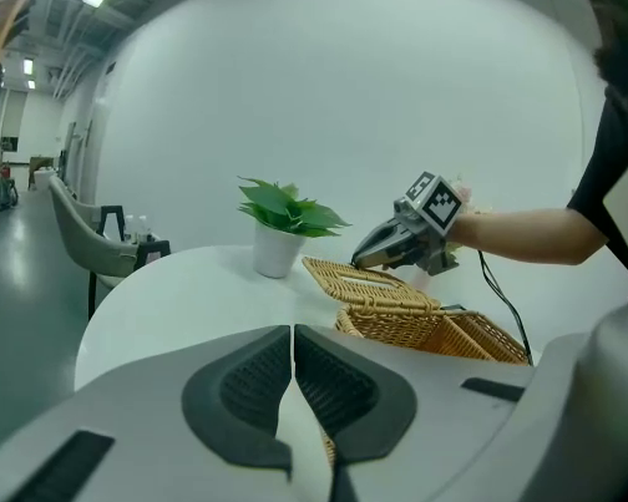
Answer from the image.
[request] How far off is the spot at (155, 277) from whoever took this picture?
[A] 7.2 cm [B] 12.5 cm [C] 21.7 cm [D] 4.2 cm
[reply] C
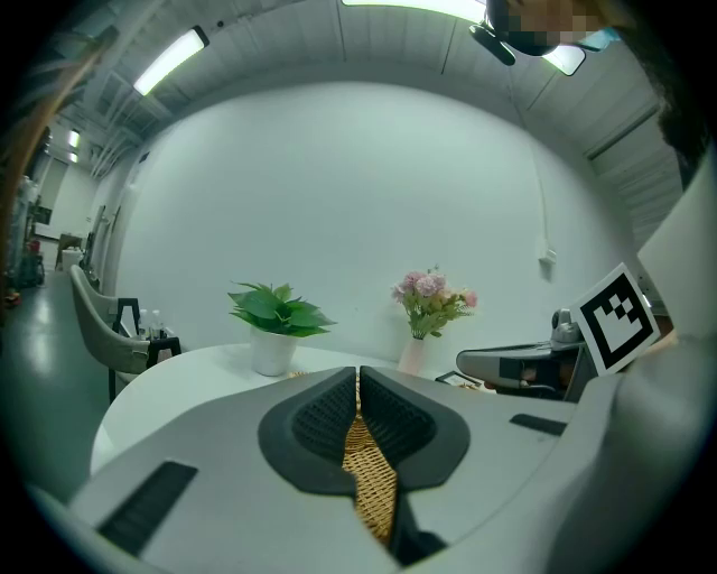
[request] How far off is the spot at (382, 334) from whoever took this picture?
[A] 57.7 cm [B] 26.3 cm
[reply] A
